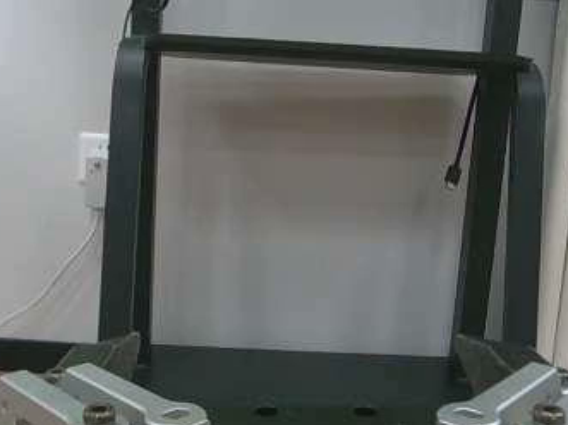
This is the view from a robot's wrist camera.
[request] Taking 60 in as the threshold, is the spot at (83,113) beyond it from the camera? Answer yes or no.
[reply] no
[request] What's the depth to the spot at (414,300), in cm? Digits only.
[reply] 116.0
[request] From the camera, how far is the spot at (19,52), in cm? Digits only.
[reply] 106.9
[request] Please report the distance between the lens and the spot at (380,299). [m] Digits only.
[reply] 1.158
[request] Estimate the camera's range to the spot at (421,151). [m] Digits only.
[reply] 1.107
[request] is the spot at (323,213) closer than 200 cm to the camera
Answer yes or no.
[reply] yes
